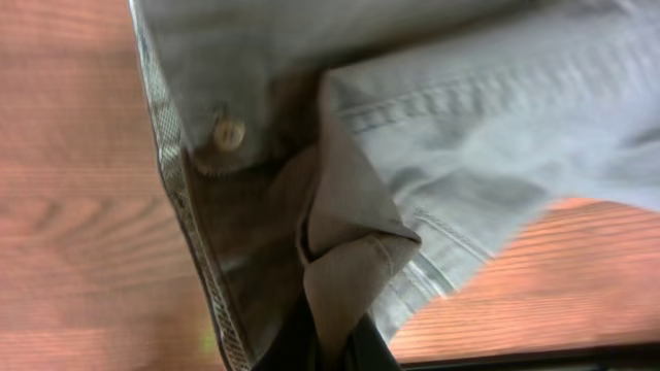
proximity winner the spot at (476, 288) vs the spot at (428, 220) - The spot at (428, 220)
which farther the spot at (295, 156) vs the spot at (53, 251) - The spot at (53, 251)
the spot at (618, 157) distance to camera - 22.2 cm
